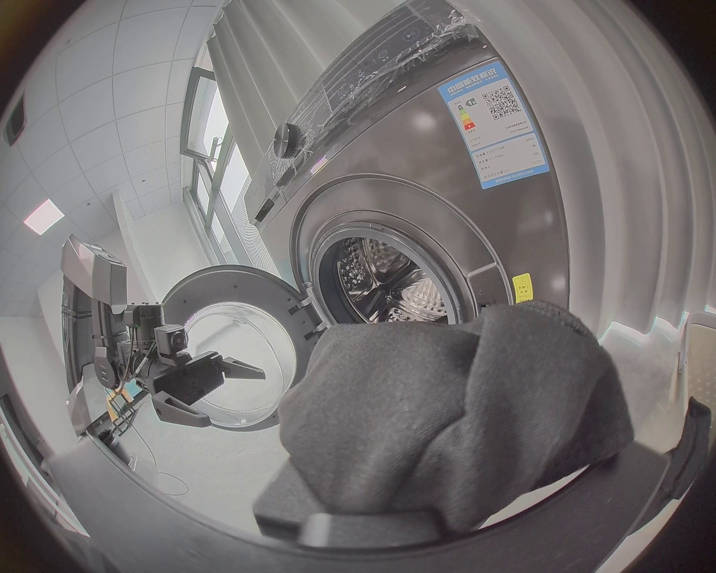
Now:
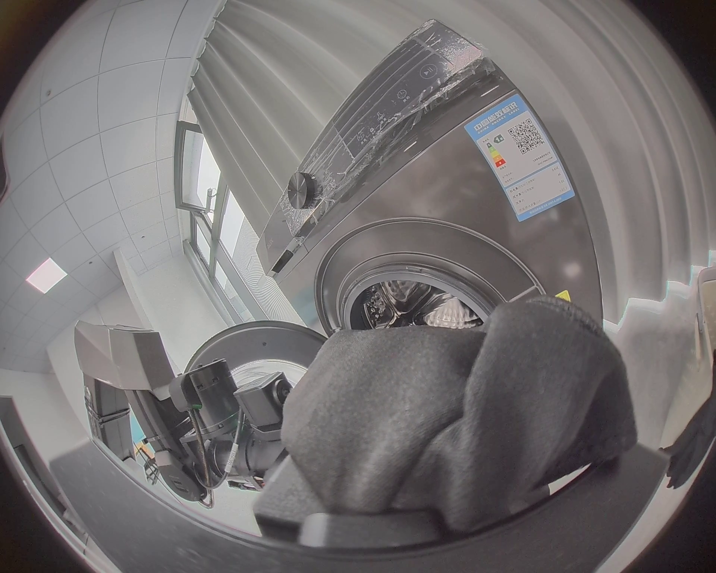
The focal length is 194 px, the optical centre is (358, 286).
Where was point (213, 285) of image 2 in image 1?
[209, 236]
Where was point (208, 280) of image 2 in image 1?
[204, 231]
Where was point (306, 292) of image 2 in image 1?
[283, 242]
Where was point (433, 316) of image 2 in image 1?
[411, 292]
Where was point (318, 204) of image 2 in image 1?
[298, 155]
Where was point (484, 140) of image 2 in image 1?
[455, 102]
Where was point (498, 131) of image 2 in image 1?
[472, 94]
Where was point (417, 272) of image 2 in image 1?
[379, 230]
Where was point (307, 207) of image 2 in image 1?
[289, 157]
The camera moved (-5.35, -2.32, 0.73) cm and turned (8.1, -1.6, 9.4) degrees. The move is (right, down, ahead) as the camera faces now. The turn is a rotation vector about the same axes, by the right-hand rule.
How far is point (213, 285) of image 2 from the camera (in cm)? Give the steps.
In image 1: (209, 236)
Lens distortion: too large to triangulate
Depth ≈ 310.5 cm
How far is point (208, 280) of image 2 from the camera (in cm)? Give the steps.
In image 1: (204, 231)
Lens distortion: too large to triangulate
Depth ≈ 305.2 cm
